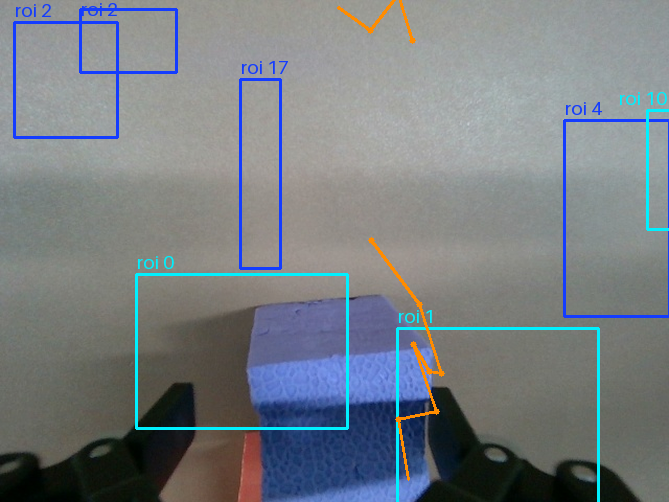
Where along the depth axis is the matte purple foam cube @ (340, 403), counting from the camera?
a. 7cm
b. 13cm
b
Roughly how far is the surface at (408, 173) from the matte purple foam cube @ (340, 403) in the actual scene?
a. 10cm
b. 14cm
a
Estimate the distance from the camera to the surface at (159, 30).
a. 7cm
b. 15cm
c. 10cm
b
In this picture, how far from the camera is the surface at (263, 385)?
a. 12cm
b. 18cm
a
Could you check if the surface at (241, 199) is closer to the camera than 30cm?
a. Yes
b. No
a
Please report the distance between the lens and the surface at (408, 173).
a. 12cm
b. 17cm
b
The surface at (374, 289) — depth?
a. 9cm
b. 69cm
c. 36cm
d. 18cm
d
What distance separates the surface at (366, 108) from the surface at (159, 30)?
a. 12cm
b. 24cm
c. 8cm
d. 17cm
c
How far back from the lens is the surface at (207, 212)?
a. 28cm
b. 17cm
b
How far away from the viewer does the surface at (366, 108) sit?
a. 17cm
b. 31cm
a
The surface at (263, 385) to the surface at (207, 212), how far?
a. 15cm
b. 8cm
b
